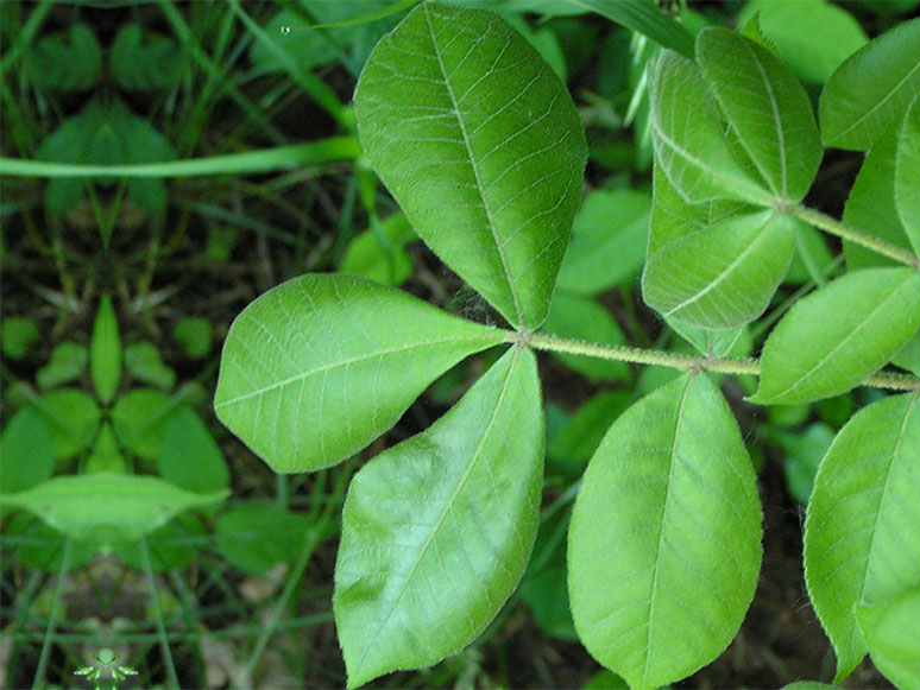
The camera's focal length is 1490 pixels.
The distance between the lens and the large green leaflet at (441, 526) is 28 cm.
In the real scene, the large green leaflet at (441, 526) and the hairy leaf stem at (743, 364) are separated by 6 cm, point to point.
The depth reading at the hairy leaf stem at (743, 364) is 28 cm.
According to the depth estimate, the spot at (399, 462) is 28 cm from the camera.
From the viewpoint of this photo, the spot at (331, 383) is 28 cm away.
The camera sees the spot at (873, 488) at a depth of 28 cm.
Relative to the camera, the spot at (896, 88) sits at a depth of 28 cm.
